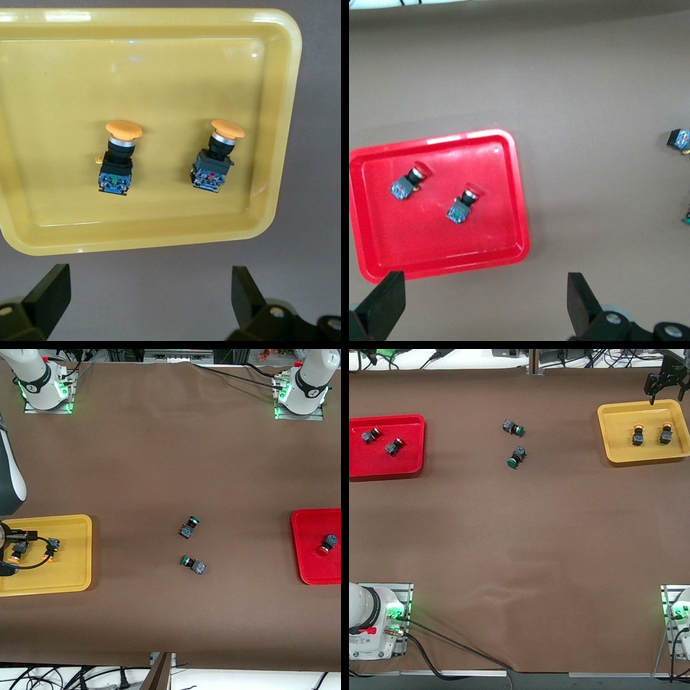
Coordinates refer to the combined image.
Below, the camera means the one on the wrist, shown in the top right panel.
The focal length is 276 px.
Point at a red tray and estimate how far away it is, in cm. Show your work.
Pixel: (438, 263)
Edges: (350, 219), (523, 193)
Span in pixels = √((523 - 350)² + (219 - 193)²) = 175 px
Real span ≈ 33.6 cm
Depth = focal length · real span / span in pixels = 276 · 33.6 / 175 = 53.0 cm
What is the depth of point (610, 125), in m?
0.56
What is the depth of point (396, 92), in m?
0.55
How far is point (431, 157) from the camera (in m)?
0.55
